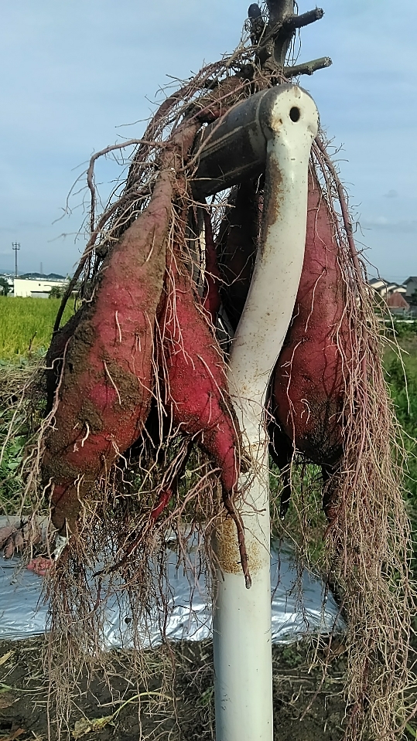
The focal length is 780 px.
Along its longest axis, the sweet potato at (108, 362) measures 9 in.
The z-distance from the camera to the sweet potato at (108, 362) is 19 in.
